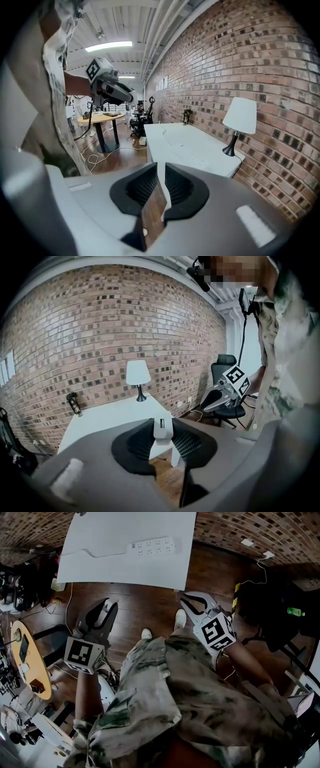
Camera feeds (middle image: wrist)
- Compute the depth of the white lamp at pixel [137, 376] in camera coordinates. (Unit: millimetres) Number only.
= 533
- How far back from the lens is the point at [214, 344] (millimetres)? Number only.
= 1316
- How do the point at [187, 327] and the black office chair at pixel [217, 370] compare, which is closer to the camera?
= point at [187, 327]
